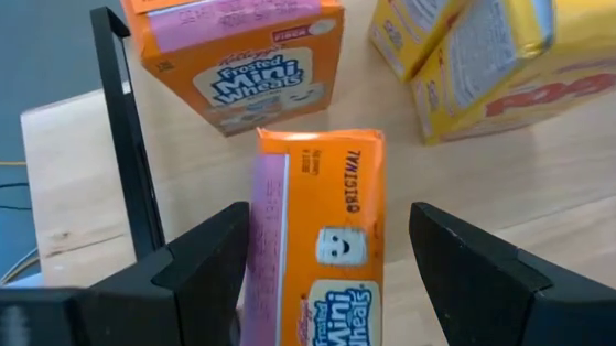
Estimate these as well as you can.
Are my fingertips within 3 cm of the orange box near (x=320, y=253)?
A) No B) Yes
B
